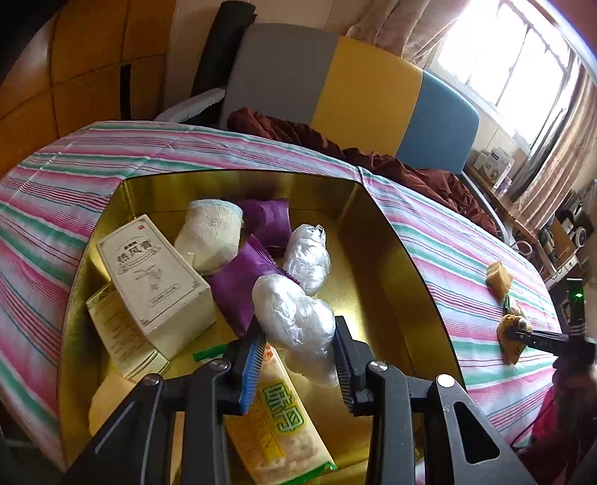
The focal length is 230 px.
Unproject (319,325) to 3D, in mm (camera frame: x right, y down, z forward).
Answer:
(10, 29, 101)

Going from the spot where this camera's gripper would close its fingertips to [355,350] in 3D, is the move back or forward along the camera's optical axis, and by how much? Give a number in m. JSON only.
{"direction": "back", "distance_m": 0.044}

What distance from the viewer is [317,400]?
14.9 cm

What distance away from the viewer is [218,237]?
0.564ft

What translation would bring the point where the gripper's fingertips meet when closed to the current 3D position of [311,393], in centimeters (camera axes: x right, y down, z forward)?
(1.1, 6.4, 2.1)

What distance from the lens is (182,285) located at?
0.126 m

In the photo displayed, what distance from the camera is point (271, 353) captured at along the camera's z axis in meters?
0.140

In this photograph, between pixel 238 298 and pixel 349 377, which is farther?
pixel 238 298

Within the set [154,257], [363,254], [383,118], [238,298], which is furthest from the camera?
[383,118]

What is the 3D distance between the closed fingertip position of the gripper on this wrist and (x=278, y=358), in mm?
32

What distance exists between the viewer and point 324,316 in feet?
0.341

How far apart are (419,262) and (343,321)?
222mm

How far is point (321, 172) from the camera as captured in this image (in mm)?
354

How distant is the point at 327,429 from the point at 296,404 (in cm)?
4.6

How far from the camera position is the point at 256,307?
0.349 ft

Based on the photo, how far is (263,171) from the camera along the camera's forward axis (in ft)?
0.736

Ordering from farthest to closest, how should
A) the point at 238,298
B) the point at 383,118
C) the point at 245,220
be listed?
the point at 383,118 > the point at 245,220 > the point at 238,298

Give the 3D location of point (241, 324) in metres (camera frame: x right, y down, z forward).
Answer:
(-0.040, 0.046, 0.159)

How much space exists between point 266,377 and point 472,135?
122.1cm

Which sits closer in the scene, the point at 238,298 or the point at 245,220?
the point at 238,298

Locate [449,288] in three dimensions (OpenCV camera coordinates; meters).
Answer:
(0.213, 0.037, 0.266)

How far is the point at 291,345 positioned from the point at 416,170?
674 millimetres

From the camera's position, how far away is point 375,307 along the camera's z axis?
21.4 cm

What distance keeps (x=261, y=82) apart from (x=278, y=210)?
79.9 centimetres

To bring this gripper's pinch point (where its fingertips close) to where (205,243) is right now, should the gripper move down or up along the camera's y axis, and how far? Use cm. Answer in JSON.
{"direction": "up", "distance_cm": 4.9}

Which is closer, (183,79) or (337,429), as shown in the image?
(337,429)

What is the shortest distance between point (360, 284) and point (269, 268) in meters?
0.107
